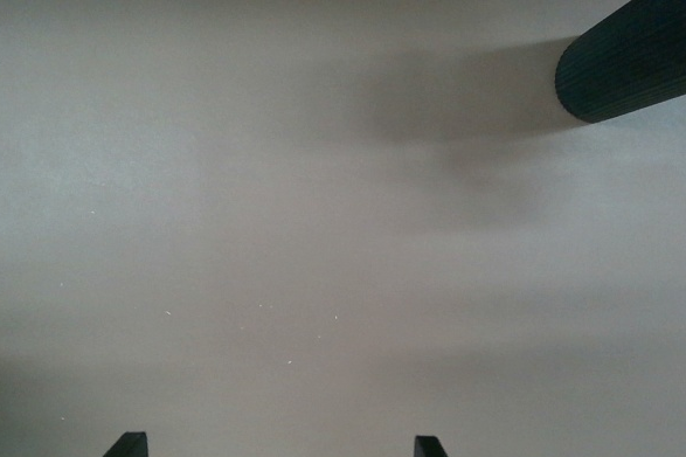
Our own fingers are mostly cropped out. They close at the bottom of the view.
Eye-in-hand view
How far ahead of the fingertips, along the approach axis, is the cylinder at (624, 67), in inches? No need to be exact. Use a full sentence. The fingertips would draw even with the cylinder at (624, 67) after a forward move of 9 in.
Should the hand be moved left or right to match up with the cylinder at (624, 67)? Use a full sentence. In this image, the cylinder at (624, 67) sits on the gripper's right.
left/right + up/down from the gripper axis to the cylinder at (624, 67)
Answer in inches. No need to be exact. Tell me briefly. You'd move 11 in to the right and 8 in up.
